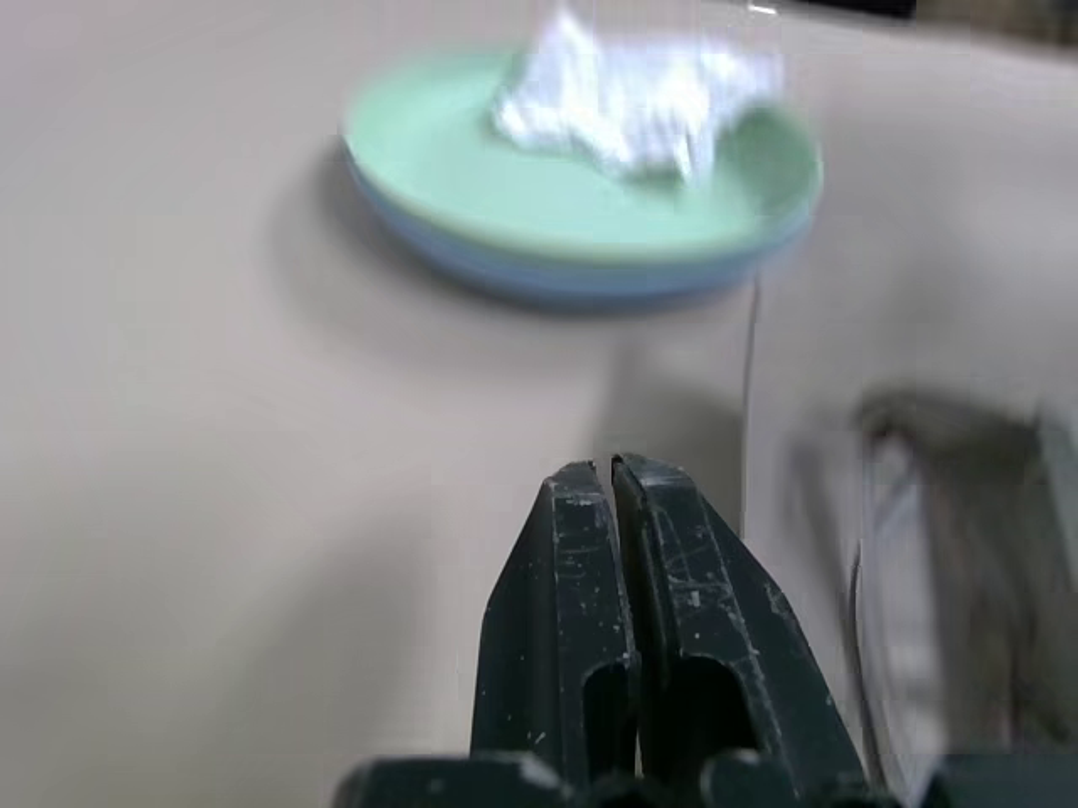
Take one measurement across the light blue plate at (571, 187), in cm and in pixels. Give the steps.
Actual size: about 16.2 cm
Edges: (344, 136), (792, 238)
Apparent size = sqrt((792 - 344)^2 + (238 - 136)^2) = 459 px
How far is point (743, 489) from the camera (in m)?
0.185
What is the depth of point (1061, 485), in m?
0.165
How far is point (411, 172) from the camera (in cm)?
26.6
